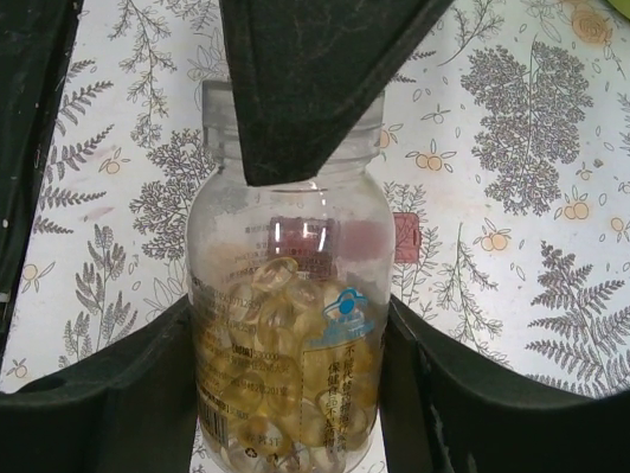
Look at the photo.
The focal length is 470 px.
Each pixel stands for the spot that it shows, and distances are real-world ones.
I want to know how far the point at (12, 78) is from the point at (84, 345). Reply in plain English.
~0.171 meters
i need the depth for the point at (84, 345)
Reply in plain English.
It's roughly 0.237 meters from the lens.
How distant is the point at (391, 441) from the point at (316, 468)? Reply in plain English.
Roughly 0.020 meters in a straight line.
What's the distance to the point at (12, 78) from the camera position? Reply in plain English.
Depth: 0.276 meters.
